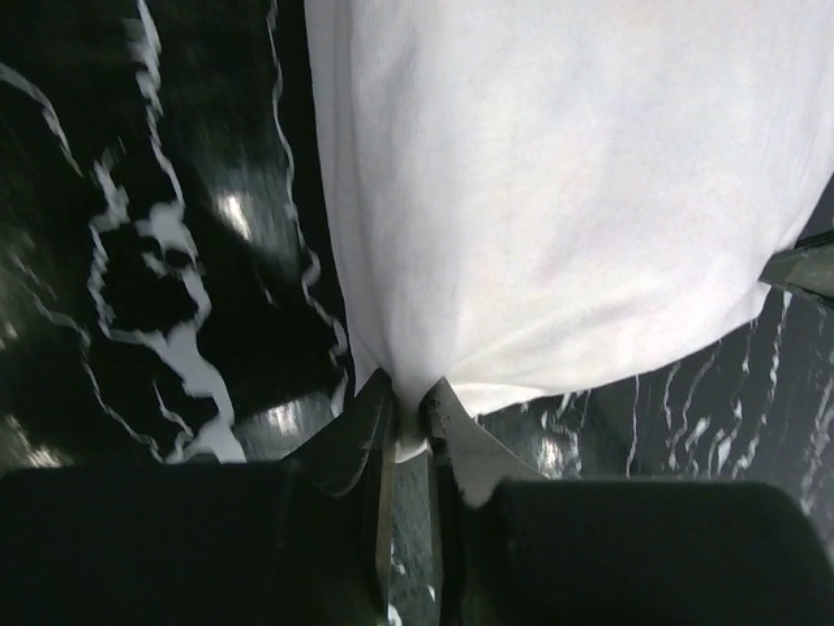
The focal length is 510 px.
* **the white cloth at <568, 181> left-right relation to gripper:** right
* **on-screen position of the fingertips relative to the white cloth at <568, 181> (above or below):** below
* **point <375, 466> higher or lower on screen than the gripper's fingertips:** lower
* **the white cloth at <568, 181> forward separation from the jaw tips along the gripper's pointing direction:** 55 mm
